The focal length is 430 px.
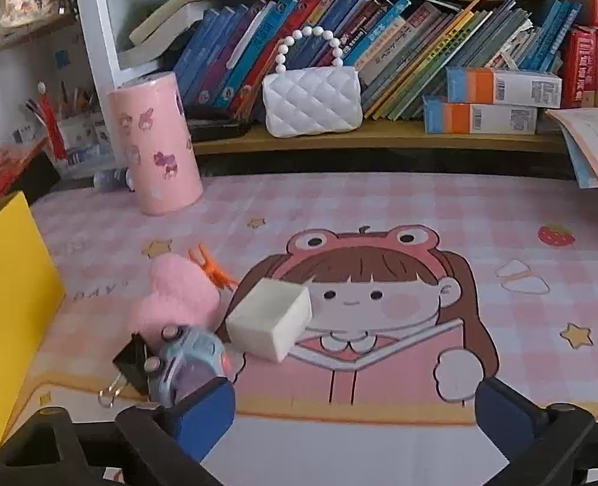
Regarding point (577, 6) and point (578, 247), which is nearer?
point (578, 247)

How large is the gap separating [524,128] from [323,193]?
26.9 cm

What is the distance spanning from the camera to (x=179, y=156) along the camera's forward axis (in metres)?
0.510

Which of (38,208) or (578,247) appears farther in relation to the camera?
(38,208)

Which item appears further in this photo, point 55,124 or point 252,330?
point 55,124

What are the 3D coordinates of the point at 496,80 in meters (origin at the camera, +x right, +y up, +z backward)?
(0.232, 0.203, -0.471)

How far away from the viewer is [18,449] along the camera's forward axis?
6.7 cm

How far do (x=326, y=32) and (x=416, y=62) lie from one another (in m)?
0.124

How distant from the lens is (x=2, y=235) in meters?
0.318

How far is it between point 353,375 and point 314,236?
0.182 meters

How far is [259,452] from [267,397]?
4.2cm

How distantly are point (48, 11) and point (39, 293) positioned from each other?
1.597 ft

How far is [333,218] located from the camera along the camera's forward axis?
1.488 ft

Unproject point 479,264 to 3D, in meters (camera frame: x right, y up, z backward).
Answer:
(0.153, -0.017, -0.352)

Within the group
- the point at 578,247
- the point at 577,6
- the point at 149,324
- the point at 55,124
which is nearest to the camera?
the point at 149,324

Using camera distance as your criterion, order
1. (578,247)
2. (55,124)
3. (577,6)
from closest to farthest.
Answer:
(578,247), (577,6), (55,124)

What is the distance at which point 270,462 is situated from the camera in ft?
0.746

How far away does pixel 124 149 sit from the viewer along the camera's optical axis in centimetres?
49.4

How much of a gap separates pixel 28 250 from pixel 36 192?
0.425m

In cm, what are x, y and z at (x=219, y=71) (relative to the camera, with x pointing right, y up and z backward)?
(-12.2, 25.5, -61.8)

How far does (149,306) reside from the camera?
0.292 metres

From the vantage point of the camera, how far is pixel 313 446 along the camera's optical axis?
232 millimetres

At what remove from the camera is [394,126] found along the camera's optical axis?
56.7 centimetres
